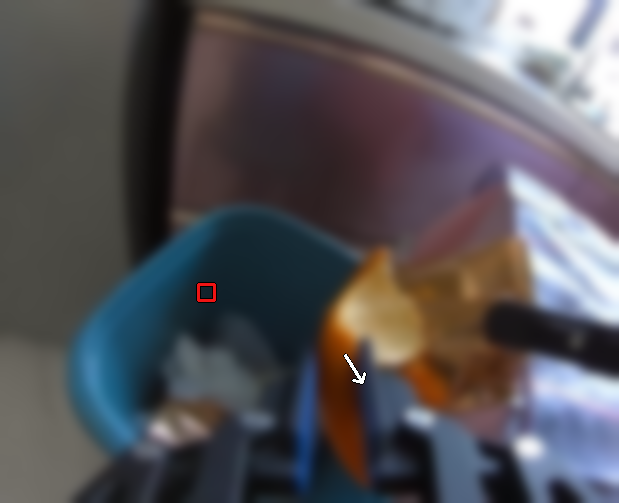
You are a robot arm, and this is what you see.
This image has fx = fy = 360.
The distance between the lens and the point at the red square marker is 11.2 in.
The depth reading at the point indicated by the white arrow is 3.6 in.
